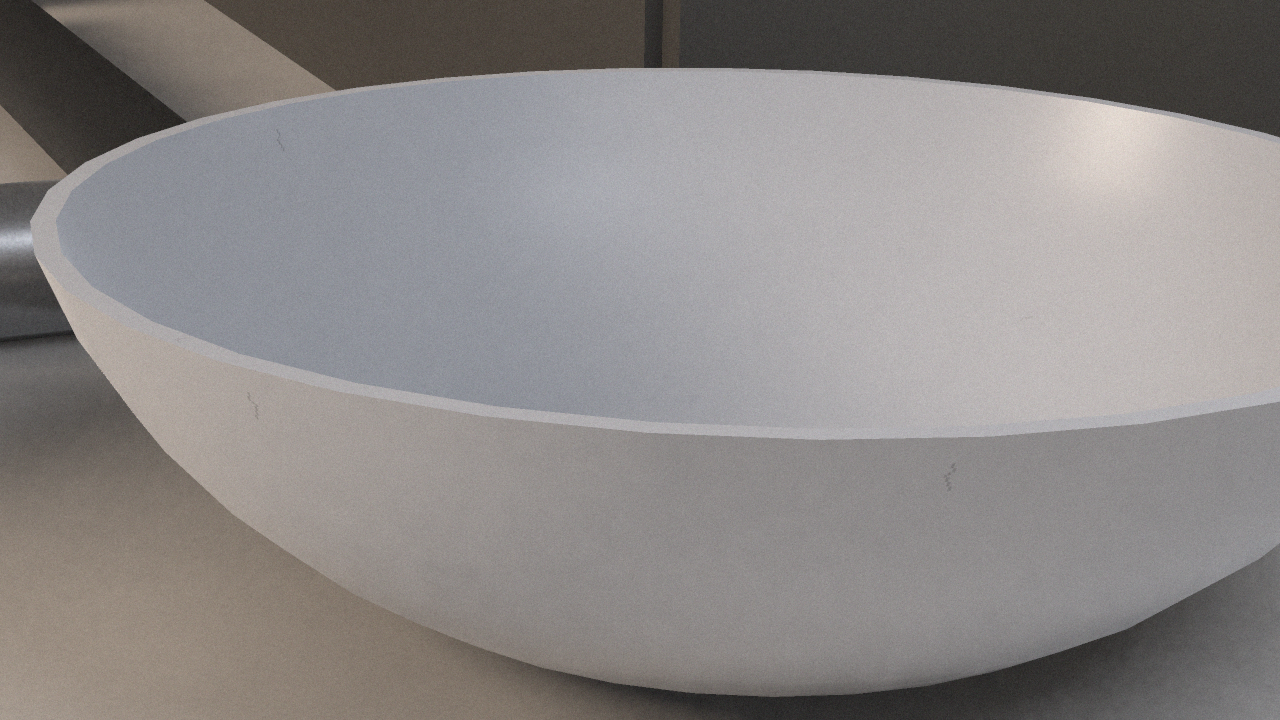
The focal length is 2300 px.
extra depth of the bowl @ (715, 317) over the point at (239, 545) (cm): 5.3
depth order the point at (251, 399) vs the point at (14, 423) - farther: point at (14, 423)
closest to lens, the point at (703, 522) or the point at (912, 319): point at (703, 522)
closer one (the point at (58, 220), the point at (887, 412)): point at (58, 220)
